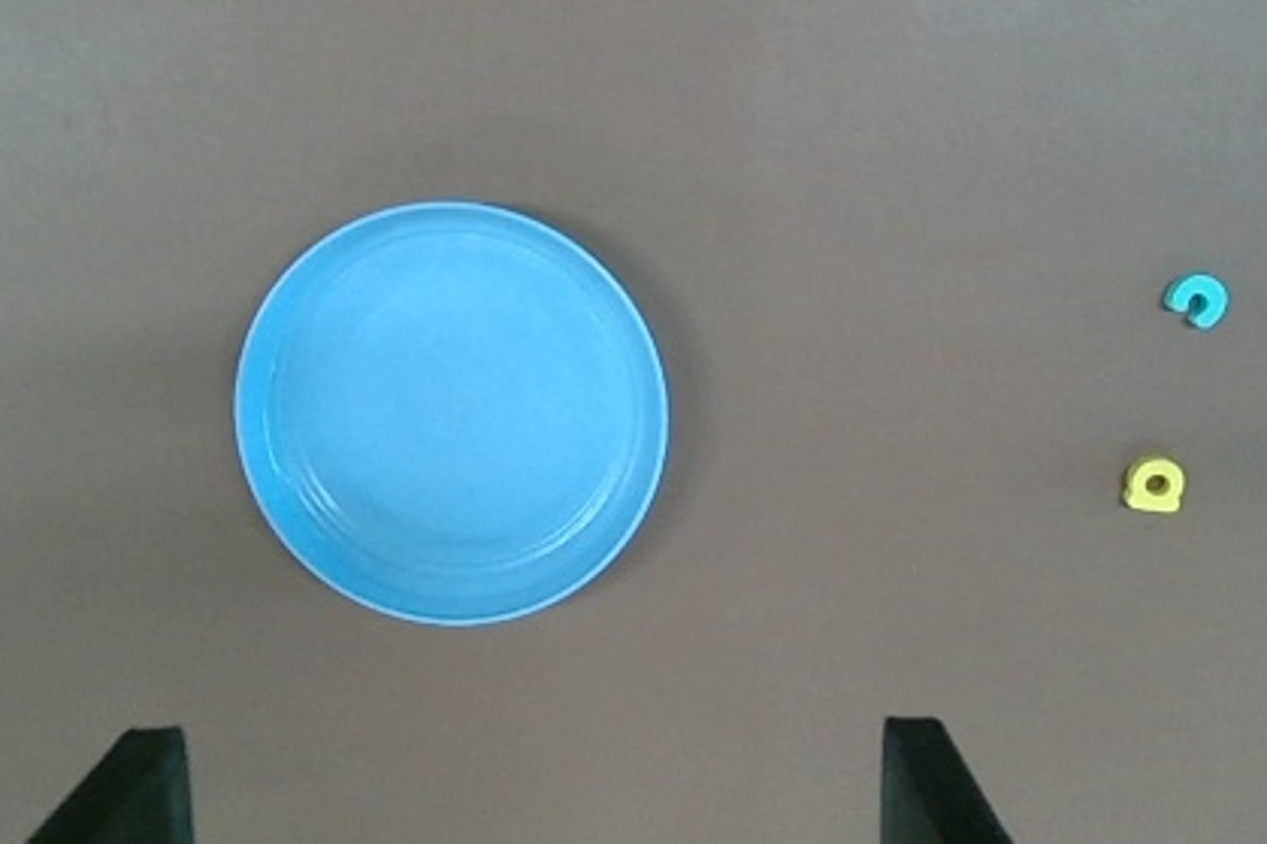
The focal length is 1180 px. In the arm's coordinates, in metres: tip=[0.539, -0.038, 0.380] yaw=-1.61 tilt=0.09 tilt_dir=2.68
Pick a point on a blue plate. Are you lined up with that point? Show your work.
Blue plate: at (449, 406)
Going straight down, the gripper lands at: (624, 307)
Error right in the picture ≈ -0.084 m
Error up in the picture ≈ -0.048 m
Picture right, in the arm's axes = (cos(yaw), sin(yaw)) = (cos(-1.61), sin(-1.61)) = (-0.039, -0.999)
Picture up, in the arm's axes = (-sin(yaw), cos(yaw)) = (0.999, -0.039)
Move = error right × picture right + error up × picture up = -0.084 × (-0.039, -0.999) + (-0.048) × (0.999, -0.039) = (-0.045, 0.086) m
Goal = tip + move = (0.539, -0.038) + (-0.045, 0.086) = (0.494, 0.048) m
Distance to move = √((-0.045)² + 0.086²) = 0.097 m
Lined up (within 0.02 m)? 0.097 ≥ 0.02, so no
